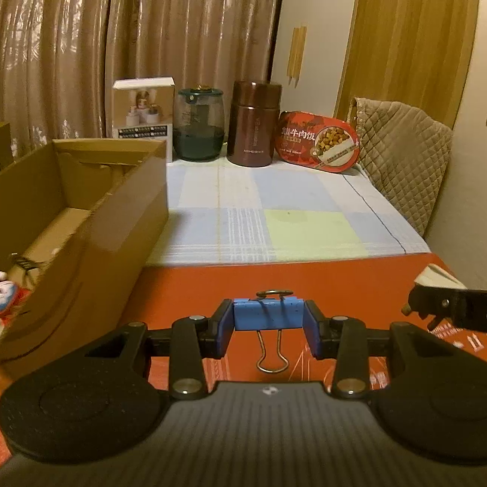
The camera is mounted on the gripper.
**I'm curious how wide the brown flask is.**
Approximately 0.102 meters.

